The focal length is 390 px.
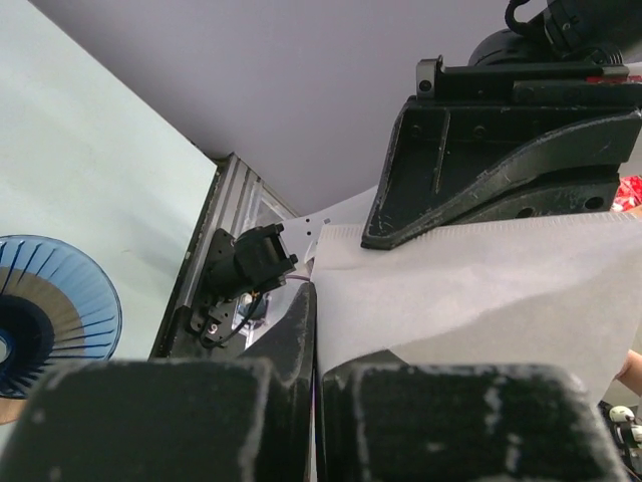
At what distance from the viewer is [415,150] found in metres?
0.178

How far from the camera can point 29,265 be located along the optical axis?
0.248m

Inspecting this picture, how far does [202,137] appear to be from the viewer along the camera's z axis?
0.778 meters

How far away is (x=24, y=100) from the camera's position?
0.483 m

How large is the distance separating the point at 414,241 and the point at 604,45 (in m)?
0.158

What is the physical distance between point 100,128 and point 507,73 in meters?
0.566

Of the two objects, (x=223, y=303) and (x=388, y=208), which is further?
(x=223, y=303)

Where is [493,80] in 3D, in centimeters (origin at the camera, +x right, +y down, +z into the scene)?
(7.7, -7.4, 17.7)

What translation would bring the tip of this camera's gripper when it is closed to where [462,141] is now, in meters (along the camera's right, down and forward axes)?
(0.065, -0.064, 0.028)

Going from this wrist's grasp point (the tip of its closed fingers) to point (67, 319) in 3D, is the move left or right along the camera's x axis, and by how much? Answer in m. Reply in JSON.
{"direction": "left", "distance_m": 0.177}

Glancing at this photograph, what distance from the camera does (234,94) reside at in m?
0.717

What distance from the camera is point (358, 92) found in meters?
0.710

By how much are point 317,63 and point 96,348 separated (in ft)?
1.909

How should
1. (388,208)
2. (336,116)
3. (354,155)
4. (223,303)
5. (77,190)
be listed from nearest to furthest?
(388,208) < (77,190) < (223,303) < (336,116) < (354,155)

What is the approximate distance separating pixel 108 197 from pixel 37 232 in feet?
0.362

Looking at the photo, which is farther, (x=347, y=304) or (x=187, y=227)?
(x=187, y=227)

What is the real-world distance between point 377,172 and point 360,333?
2.523 ft

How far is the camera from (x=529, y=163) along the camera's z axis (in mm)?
165

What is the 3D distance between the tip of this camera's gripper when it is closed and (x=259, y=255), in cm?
38.5

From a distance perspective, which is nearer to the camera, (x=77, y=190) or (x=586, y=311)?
(x=586, y=311)

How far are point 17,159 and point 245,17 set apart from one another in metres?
0.391

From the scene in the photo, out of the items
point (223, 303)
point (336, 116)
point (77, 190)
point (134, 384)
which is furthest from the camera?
point (336, 116)

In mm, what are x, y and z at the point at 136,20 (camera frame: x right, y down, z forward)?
(-304, -362, 629)

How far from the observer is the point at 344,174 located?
2.770 feet

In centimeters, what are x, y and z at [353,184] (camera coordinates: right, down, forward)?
(6.4, -13.1, 86.4)

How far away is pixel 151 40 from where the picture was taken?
2.132 feet

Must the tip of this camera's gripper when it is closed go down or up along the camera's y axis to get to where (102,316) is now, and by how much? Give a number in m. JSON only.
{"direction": "down", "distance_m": 0.032}
